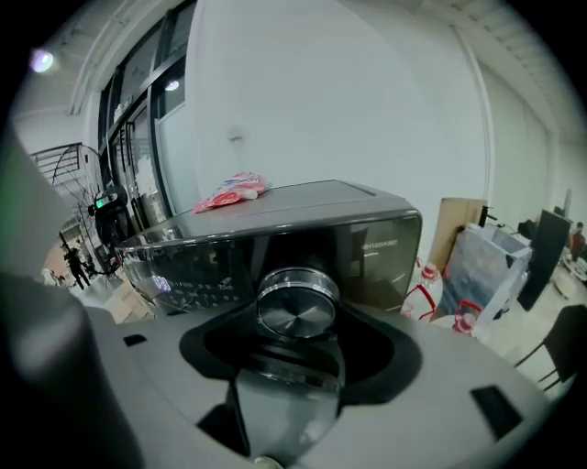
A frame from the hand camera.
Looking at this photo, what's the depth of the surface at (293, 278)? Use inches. 3.4in
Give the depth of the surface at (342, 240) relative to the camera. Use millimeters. 91mm
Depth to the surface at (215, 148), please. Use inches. 29.5in
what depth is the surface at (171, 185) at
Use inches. 48.6in
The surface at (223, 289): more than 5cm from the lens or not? yep
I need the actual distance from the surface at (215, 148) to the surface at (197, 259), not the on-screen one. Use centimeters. 98.4cm
